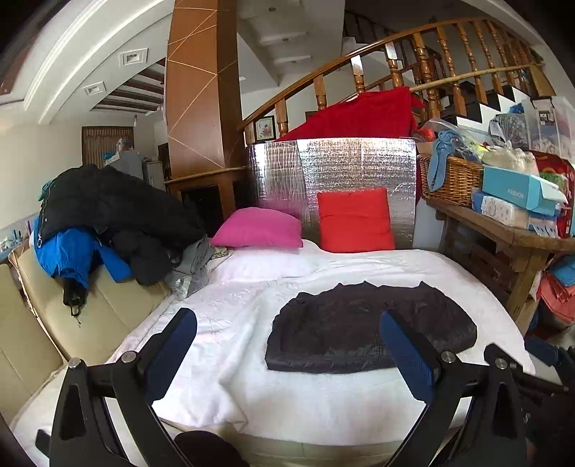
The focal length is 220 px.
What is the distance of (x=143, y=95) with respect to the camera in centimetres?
267.9

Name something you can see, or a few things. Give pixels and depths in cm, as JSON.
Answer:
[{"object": "pink cushion", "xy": [258, 227], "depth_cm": 90.7}]

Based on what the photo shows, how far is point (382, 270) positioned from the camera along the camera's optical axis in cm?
81.4

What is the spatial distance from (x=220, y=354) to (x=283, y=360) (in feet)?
0.591

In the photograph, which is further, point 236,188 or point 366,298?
point 236,188

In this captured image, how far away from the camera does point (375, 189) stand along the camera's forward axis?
3.794 feet

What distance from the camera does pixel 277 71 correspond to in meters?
3.205

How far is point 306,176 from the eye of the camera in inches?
48.02

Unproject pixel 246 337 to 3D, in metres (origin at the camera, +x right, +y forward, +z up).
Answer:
(-0.103, 0.535, -0.241)

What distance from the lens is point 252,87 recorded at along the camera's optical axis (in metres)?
3.382

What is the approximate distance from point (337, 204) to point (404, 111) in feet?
2.304

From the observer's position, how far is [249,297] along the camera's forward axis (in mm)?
726

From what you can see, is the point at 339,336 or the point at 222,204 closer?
the point at 339,336

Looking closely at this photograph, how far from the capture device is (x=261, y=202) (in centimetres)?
131.2

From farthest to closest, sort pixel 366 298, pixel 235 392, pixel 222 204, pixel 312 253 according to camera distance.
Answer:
1. pixel 222 204
2. pixel 312 253
3. pixel 366 298
4. pixel 235 392

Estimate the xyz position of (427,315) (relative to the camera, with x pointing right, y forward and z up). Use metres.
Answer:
(0.355, 0.450, -0.176)

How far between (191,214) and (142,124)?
4362 mm

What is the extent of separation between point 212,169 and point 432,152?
3.554 feet
